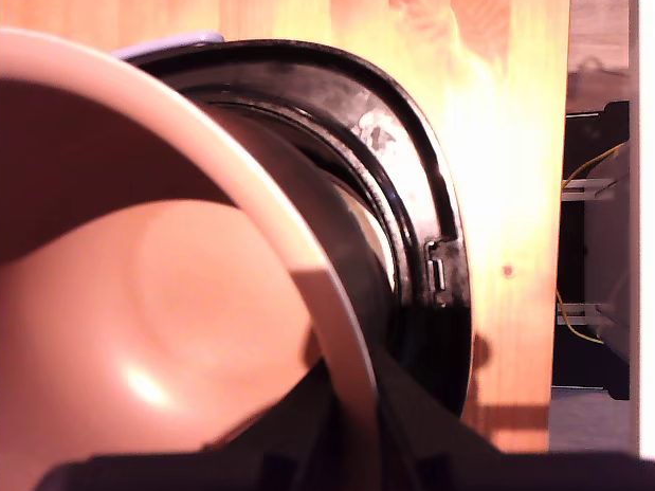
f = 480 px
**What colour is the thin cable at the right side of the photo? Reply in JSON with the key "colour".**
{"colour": "yellow"}

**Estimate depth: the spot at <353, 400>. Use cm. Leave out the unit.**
10.1

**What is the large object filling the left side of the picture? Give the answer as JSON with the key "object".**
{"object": "an open, round pinkish container, like a cup or bowl"}

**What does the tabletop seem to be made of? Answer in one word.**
Wood

